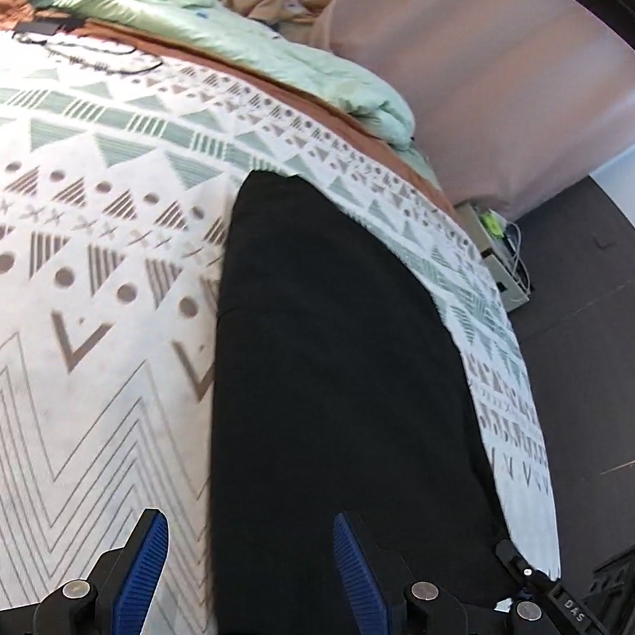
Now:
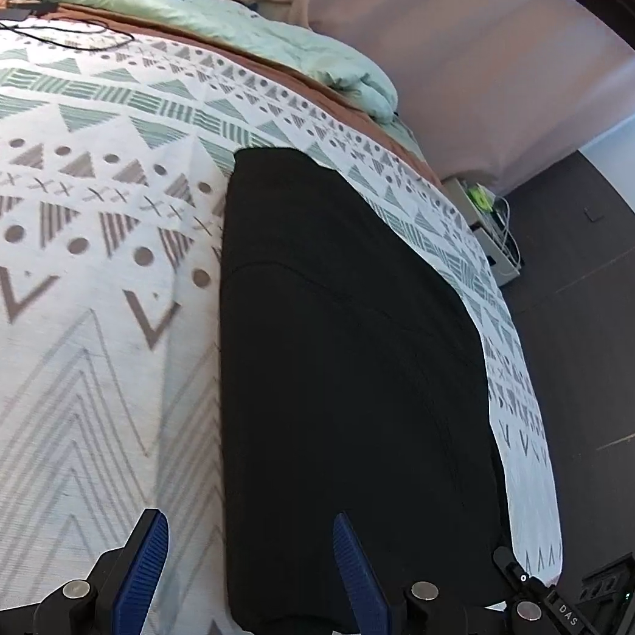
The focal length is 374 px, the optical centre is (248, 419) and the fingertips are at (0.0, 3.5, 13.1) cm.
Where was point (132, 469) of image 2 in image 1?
[185, 510]
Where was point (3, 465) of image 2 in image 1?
[68, 506]
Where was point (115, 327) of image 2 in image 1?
[166, 377]
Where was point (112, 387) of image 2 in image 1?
[165, 434]
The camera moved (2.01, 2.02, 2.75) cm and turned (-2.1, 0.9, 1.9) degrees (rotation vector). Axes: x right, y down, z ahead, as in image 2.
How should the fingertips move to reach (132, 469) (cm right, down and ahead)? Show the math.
Match in image 1: (185, 510)
Lens distortion: small
Without the rotation = (185, 510) rotated by (2.1, -0.9, -1.9) degrees = (182, 498)
Disparity in x = 182 - 132 = 50 px
Pixels from centre = 182 - 248 = -66 px
Depth = (focal length * move right - pixels from centre * move ahead) / disparity = (374 * 2.01 - (-66) * 2.75) / 50 = (751.74 - (-181.5)) / 50 = 933.24 / 50 = 18.7 cm
Right of the camera ~ -6.0 cm
Down from the camera ~ 2.6 cm
From the fingertips = (right, down, depth) - fingertips = (-6.0, 2.6, 18.7) - (0.0, 3.5, 13.1) = (-6.0, -0.9, 5.6) cm
Between the fingers? no
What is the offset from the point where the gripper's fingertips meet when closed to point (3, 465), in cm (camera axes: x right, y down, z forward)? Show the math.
Match in image 1: (68, 506)
Lens distortion: too large to triangulate
Depth by eye ~ 14.6 cm
Right of the camera ~ -11.4 cm
Down from the camera ~ 2.2 cm
From the fingertips = (right, down, depth) - fingertips = (-11.4, 2.2, 14.6) - (0.0, 3.5, 13.1) = (-11.4, -1.3, 1.5) cm
Between the fingers? no
